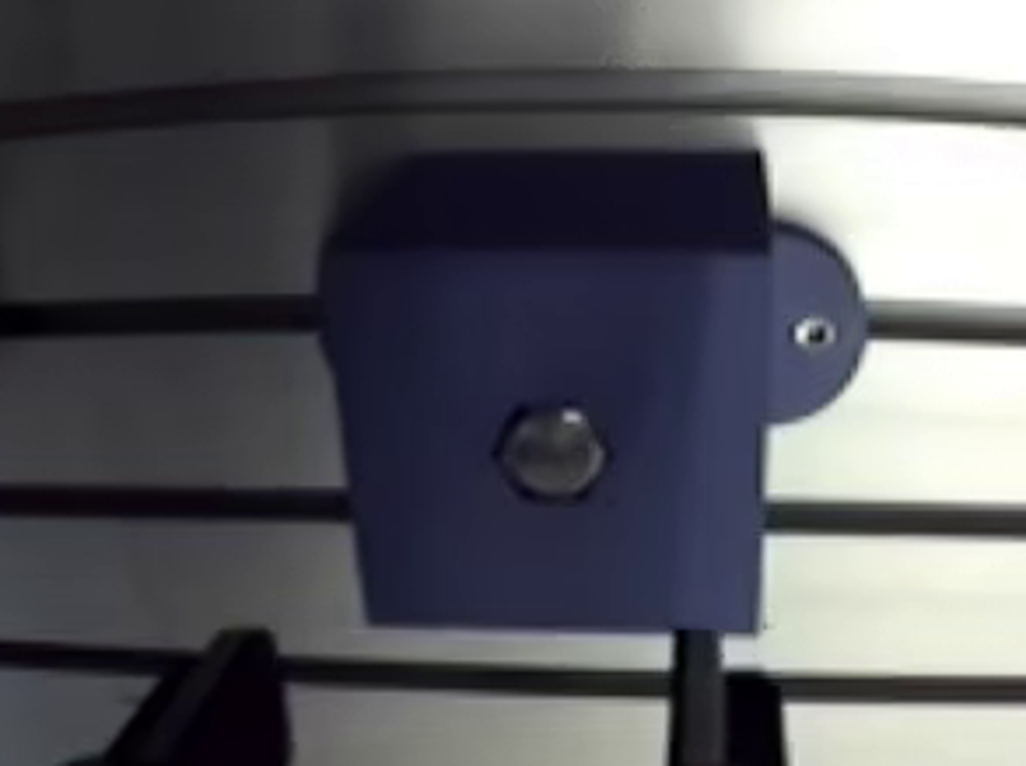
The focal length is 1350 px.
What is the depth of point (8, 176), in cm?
27.5
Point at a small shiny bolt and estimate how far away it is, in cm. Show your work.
Position in the image: (548, 449)
Opposite edges: (498, 454), (607, 454)
Size in pixels = 607 - 498 = 109 px
True size ~ 1.9 cm
Depth = focal length * true size / size in pixels = 1350 * 1.9 / 109 = 23.5 cm
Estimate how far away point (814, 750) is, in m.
0.353
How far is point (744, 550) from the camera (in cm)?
23.9
